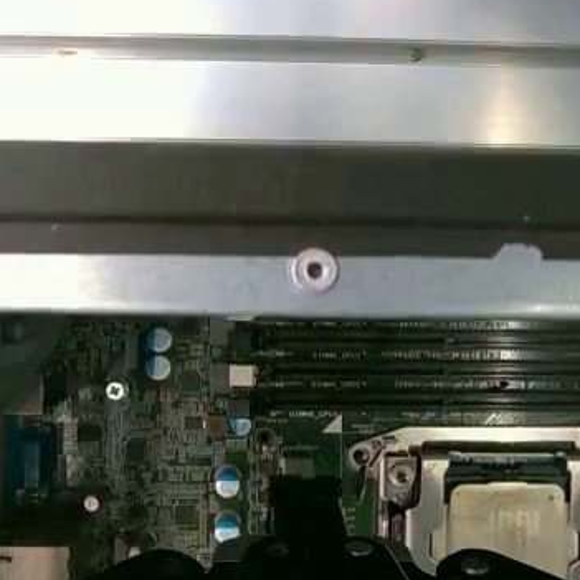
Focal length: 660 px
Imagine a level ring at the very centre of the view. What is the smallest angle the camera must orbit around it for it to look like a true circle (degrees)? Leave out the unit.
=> 6
